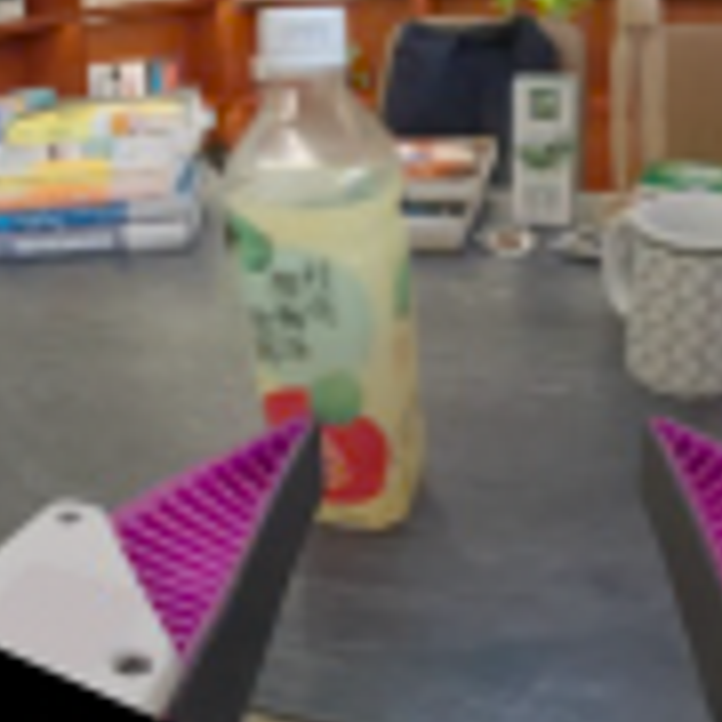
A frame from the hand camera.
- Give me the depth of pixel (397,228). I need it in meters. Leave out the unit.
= 0.252
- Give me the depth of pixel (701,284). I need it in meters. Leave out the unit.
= 0.320
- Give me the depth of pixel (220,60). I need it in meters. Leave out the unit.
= 2.753
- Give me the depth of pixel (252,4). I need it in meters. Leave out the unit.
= 2.679
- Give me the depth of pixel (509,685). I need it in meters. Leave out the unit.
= 0.220
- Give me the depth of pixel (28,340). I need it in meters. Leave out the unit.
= 0.470
